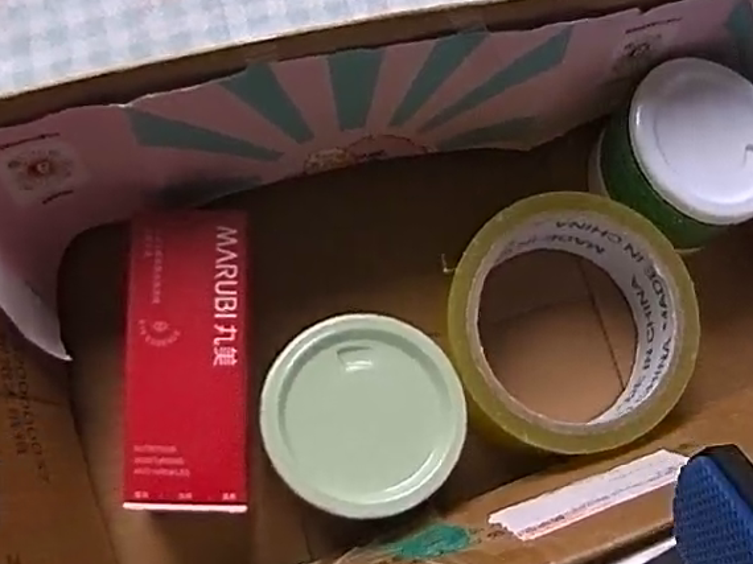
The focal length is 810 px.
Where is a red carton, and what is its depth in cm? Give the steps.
Pixel: (188, 363)
Edge pixels: (185, 211), (185, 510)
Size in the image = 510 - 211 = 299 px
True size: about 10.5 cm
Distance = focal length * true size / size in the image = 810 * 10.5 / 299 = 28.4 cm
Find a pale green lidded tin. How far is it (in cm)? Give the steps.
Pixel: (363, 414)
Edge pixels: (289, 343), (437, 490)
Size in the image = sqrt((437 - 289)^2 + (490 - 343)^2) = 209 px
True size: about 7.1 cm
Distance = focal length * true size / size in the image = 810 * 7.1 / 209 = 27.5 cm
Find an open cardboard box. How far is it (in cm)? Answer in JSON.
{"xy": [614, 546], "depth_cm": 20.3}
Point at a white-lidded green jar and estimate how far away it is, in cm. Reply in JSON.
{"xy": [707, 143], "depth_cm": 29.3}
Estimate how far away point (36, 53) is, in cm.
35.5
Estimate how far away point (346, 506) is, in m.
0.257
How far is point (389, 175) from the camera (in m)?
0.335
